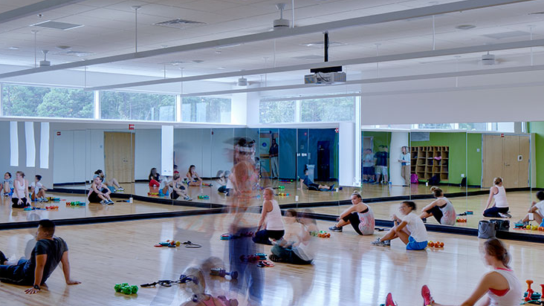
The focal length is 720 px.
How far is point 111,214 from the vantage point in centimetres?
1544

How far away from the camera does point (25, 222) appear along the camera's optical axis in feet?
44.2

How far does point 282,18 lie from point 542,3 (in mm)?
3517

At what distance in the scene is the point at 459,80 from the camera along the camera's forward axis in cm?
1638

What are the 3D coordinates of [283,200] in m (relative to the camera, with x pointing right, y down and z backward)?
(0.28, 1.23, -18.67)

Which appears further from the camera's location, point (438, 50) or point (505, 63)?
point (505, 63)

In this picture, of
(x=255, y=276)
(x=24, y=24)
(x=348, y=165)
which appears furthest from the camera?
(x=348, y=165)

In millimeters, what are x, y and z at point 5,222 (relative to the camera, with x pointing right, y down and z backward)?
(-5036, 1305, -13177)

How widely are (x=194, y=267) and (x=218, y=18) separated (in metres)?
7.39

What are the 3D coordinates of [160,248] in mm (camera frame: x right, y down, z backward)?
(-1726, 1476, -11042)

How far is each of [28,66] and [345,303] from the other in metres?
12.7

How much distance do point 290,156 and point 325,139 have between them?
1.04 metres

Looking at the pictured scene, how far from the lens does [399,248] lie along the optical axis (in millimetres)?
11776

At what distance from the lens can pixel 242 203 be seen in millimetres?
6342

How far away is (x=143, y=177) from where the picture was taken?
19327 millimetres

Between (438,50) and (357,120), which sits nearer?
(438,50)

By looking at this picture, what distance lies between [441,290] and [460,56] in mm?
9466

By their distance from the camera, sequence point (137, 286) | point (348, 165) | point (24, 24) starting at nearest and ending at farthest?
point (137, 286) → point (24, 24) → point (348, 165)

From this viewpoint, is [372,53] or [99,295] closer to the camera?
[99,295]

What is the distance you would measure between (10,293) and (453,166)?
10.8 m

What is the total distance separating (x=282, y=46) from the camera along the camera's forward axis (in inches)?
570

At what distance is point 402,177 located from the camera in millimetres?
16880

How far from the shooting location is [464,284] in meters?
8.66
